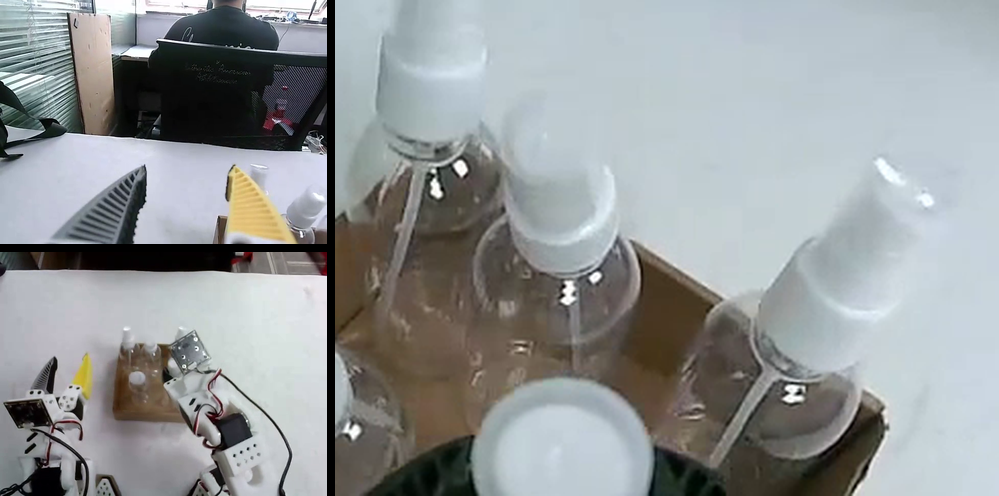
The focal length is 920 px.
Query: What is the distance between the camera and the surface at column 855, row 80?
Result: 39.6 centimeters
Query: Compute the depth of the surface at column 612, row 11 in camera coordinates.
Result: 39.2 centimeters
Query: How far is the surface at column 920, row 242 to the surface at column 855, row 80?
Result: 24.2 centimeters
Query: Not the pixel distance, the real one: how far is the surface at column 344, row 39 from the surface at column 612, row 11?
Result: 10.9 centimeters
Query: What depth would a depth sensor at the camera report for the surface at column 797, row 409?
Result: 19.6 centimeters
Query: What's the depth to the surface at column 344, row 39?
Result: 35.7 centimeters
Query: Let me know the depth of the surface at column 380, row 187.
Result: 22.1 centimeters
